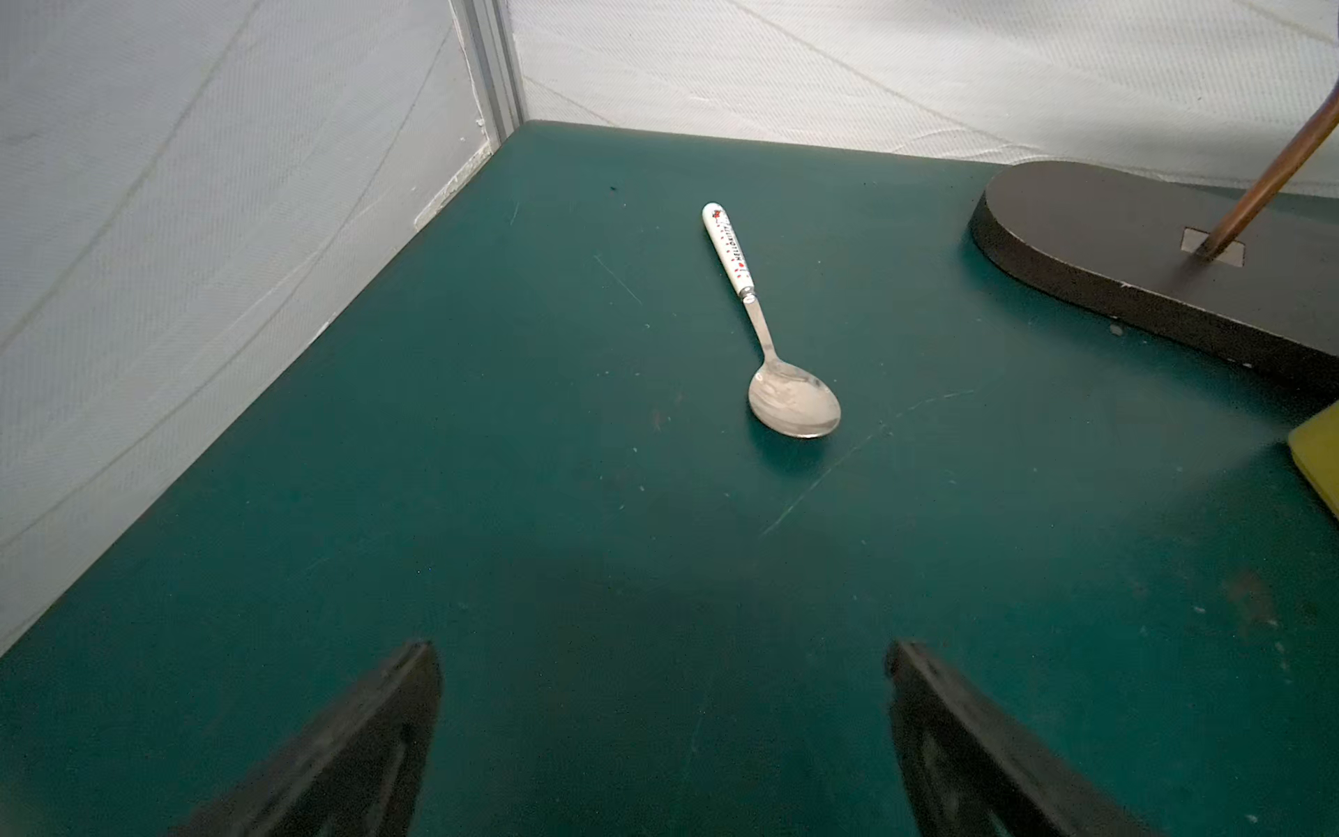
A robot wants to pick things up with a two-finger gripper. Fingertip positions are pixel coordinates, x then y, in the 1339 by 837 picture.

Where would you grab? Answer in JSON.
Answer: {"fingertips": [[721, 314], [776, 303]]}

